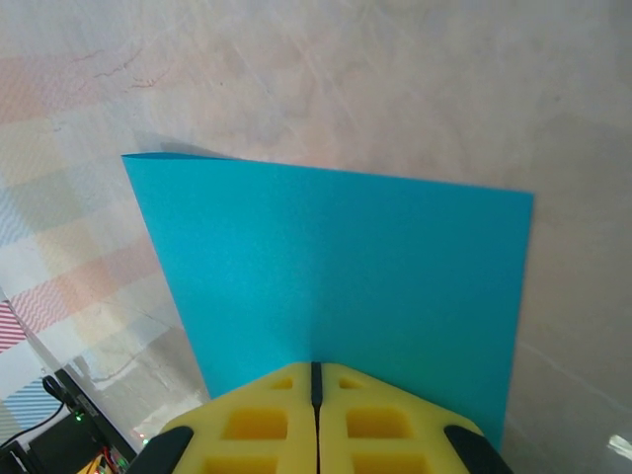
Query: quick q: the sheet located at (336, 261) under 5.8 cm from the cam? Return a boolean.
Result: false
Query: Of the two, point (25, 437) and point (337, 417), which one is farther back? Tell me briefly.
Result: Point (25, 437), by depth.
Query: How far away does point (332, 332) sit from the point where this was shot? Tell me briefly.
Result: Close to 8.4 cm.
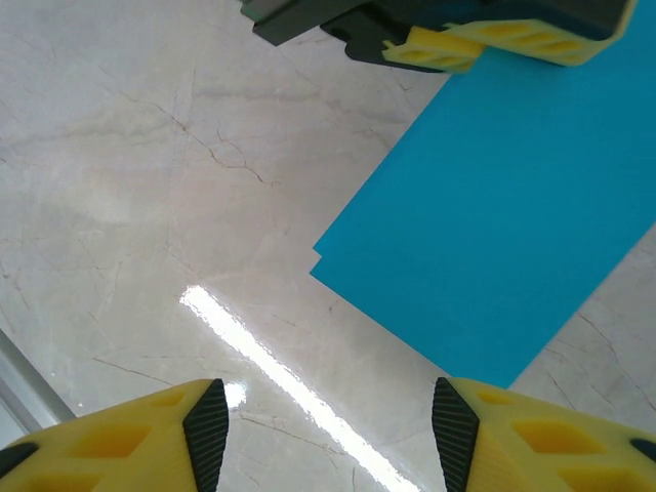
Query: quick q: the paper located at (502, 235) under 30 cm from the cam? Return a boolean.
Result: true
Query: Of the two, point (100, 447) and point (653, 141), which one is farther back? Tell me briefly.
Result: Point (653, 141), by depth.
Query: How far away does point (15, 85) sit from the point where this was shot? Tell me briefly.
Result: Close to 23.4 cm.
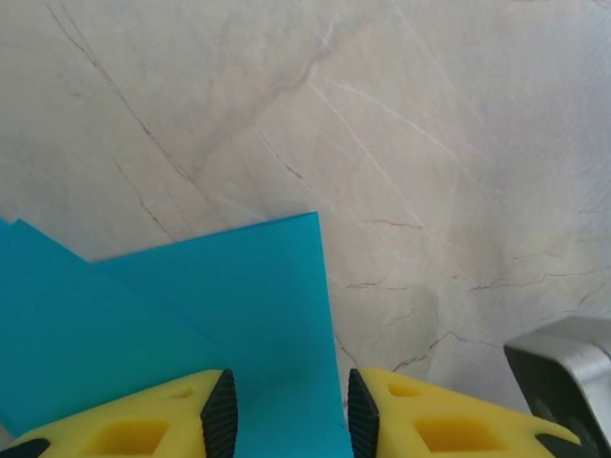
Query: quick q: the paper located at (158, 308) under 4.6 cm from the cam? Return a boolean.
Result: false
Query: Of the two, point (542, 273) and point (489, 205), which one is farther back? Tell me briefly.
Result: Point (542, 273), by depth.
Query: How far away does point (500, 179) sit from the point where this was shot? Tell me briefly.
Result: Close to 15.5 cm.
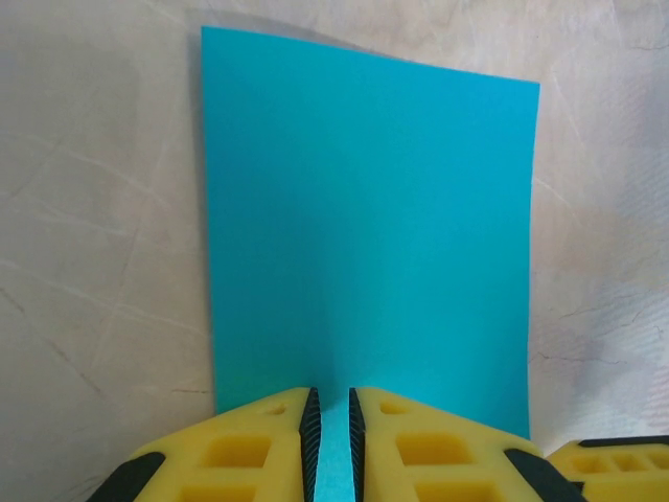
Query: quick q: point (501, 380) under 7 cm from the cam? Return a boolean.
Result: false
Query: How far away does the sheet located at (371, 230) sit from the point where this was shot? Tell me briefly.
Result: Close to 9.0 cm.
